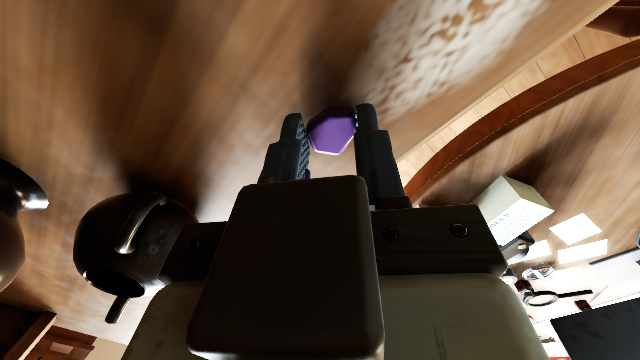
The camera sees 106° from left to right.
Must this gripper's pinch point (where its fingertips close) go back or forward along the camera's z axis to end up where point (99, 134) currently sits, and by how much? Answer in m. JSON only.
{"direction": "forward", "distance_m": 0.023}

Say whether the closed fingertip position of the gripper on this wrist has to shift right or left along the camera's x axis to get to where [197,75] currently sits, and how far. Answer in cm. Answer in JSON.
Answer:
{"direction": "left", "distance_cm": 8.1}

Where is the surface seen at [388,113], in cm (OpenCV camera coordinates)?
(4.3, -4.2, 15.4)

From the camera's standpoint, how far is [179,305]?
2.49 inches

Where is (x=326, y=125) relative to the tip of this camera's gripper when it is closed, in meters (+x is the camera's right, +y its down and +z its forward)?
(-0.003, 0.001, -0.011)

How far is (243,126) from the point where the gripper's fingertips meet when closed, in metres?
0.060

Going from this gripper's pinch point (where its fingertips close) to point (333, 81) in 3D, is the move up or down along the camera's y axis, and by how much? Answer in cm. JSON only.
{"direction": "up", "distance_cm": 2.5}

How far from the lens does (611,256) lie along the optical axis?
629 mm

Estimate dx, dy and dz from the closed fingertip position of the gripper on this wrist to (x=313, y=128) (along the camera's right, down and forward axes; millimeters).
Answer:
(-11, 2, -9)

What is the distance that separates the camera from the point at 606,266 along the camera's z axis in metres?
0.648

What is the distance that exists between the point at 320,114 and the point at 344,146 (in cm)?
2.5

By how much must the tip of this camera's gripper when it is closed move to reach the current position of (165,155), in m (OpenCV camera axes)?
(-0.125, 0.014, 0.031)

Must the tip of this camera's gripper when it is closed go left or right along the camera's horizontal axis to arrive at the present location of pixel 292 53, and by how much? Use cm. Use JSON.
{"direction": "left", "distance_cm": 2.2}

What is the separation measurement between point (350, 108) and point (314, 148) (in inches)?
1.29

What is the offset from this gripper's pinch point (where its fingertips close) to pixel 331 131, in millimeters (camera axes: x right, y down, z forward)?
(0, 4, -9)

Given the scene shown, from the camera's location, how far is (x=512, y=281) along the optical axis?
0.691m

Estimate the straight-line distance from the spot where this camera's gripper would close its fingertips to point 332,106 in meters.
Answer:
0.013

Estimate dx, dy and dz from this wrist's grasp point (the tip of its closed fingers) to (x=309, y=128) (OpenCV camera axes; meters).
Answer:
(-0.013, 0.002, -0.008)

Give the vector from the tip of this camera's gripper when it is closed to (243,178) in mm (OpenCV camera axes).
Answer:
(-68, 32, 41)

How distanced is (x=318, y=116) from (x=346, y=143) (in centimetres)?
2.4
